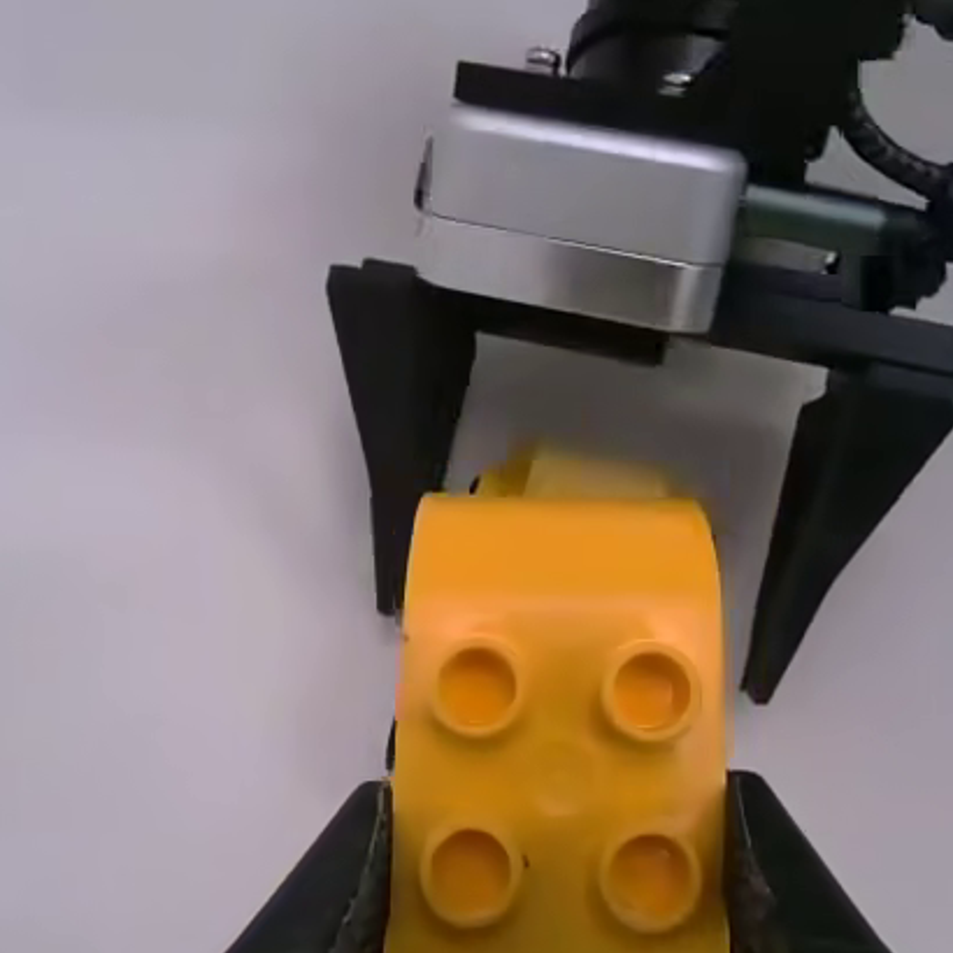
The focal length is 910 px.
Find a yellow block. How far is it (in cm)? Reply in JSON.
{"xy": [556, 916], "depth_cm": 8.1}
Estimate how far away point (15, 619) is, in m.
0.222
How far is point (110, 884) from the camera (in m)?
0.199
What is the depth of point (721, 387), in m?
0.258
